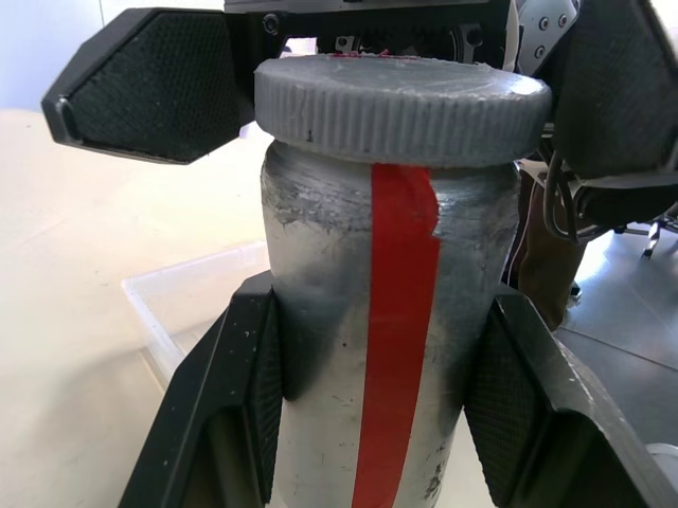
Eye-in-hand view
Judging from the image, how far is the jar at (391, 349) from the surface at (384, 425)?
1.8 centimetres

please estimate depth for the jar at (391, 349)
6.8 centimetres

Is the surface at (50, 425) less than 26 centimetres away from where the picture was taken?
yes

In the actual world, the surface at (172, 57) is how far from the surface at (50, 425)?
20.2 centimetres

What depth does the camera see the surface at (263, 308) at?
7.4 centimetres

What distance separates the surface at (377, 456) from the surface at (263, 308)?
3.7 centimetres

